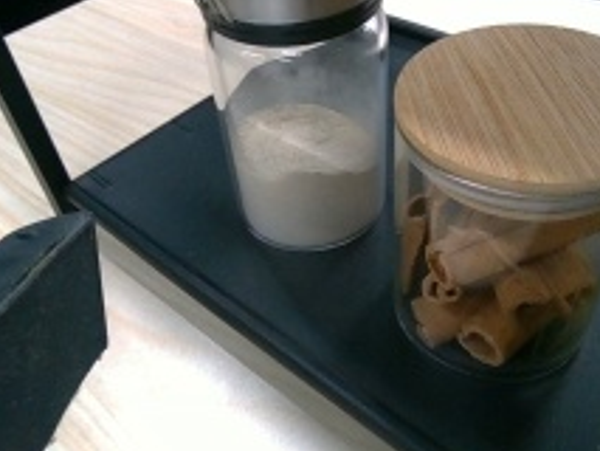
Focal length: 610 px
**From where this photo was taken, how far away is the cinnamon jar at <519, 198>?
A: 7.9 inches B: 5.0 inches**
B

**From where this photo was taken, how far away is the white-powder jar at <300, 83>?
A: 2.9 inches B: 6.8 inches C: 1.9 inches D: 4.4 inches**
B

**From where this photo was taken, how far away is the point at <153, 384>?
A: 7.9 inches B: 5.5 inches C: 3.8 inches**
A

